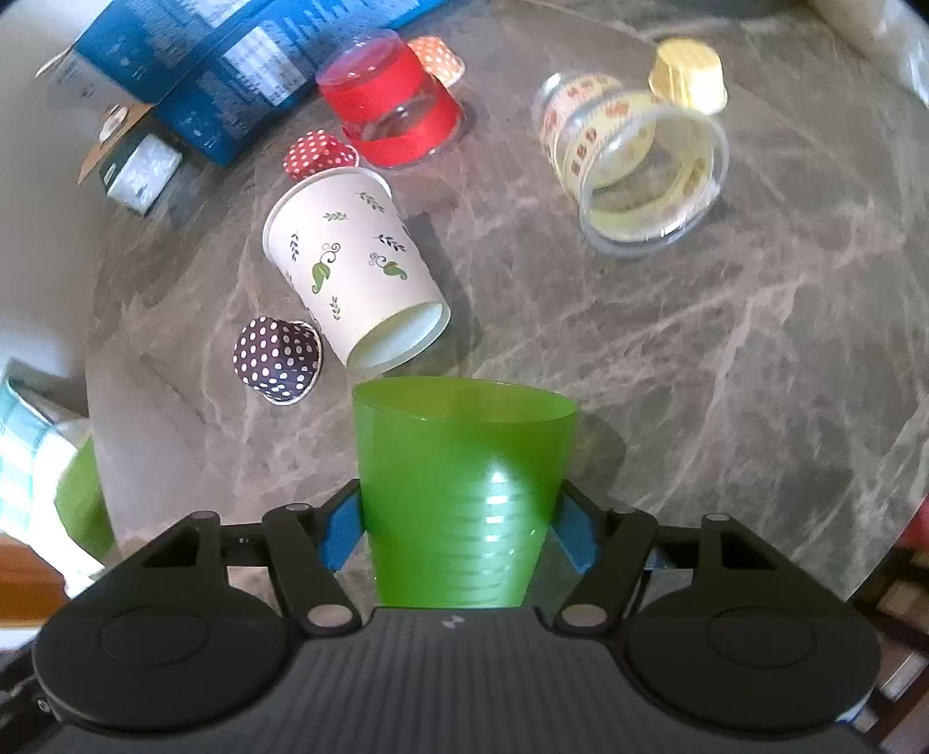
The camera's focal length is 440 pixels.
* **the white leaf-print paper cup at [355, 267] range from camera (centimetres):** 16.4
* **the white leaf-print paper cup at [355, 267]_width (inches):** 2.1
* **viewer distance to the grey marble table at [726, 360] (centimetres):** 16.0
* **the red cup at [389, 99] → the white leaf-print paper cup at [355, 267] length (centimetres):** 11.3
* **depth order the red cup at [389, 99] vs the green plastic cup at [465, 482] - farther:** red cup
